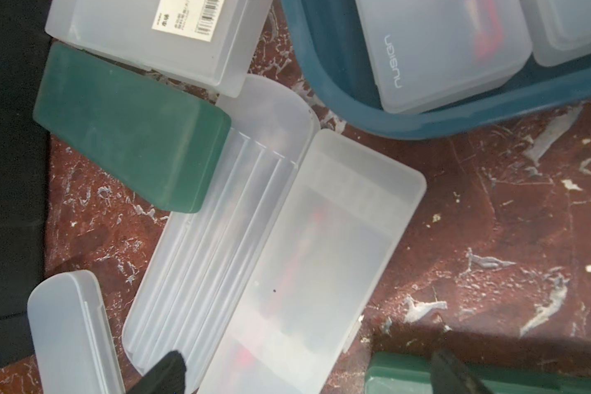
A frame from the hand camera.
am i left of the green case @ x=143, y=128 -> No.
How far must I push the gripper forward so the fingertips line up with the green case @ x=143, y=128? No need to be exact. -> 0.12 m in the pointing direction.
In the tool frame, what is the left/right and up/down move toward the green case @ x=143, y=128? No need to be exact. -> Move the gripper 0.11 m to the left and 0.05 m up.
